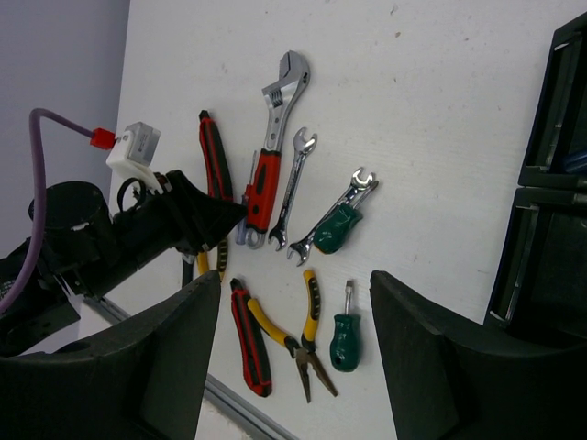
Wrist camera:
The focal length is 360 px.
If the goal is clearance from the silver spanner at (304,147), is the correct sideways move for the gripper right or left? Left
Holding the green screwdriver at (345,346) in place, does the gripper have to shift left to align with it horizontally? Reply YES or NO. NO
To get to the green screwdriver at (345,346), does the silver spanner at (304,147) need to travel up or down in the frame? Down
